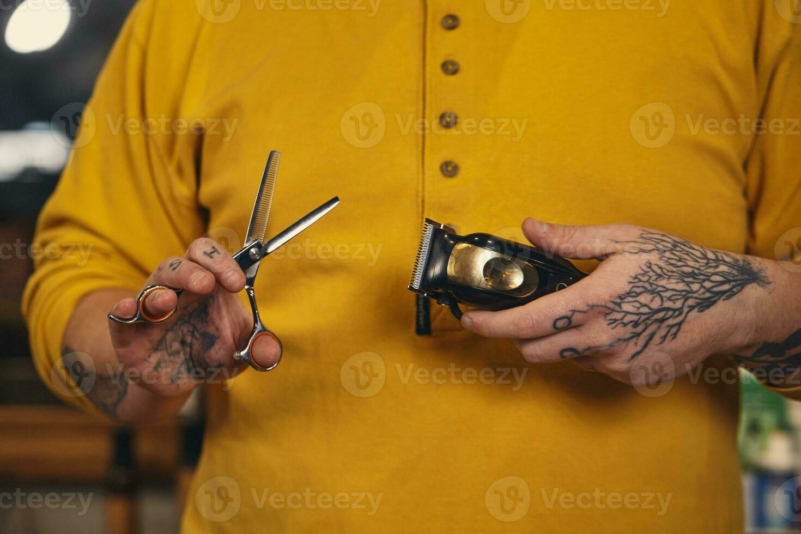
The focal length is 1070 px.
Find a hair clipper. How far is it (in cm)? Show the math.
Pixel: (484, 269)
Opposite edges: (415, 264), (581, 278)
Apparent size = sqrt((581 - 415)**2 + (278 - 264)**2) = 167 px
Actual size ~ 10.6 cm
Distance = focal length * actual size / apparent size = 1070 * 10.6 / 167 = 67.9 cm
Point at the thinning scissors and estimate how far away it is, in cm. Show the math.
Pixel: (246, 258)
Opposite edges: (156, 323), (334, 197)
Apparent size = sqrt((334 - 156)**2 + (323 - 197)**2) = 218 px
Actual size ~ 14.5 cm
Distance = focal length * actual size / apparent size = 1070 * 14.5 / 218 = 71.2 cm
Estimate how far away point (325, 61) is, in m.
0.813
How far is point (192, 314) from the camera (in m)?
0.746
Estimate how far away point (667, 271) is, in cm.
70.8
